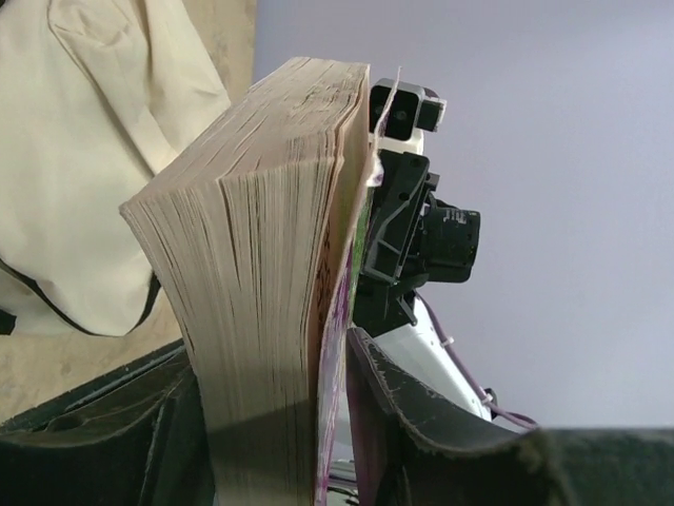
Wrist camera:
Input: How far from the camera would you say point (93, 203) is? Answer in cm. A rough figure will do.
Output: Roughly 35 cm.
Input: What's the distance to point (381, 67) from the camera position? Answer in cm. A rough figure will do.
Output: Roughly 84 cm.
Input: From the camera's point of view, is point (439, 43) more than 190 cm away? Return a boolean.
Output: False
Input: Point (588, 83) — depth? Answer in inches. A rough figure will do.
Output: Roughly 31 in.
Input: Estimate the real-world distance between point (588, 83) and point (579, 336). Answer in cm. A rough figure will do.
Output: Roughly 43 cm.
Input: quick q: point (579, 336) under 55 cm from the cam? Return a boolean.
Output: False
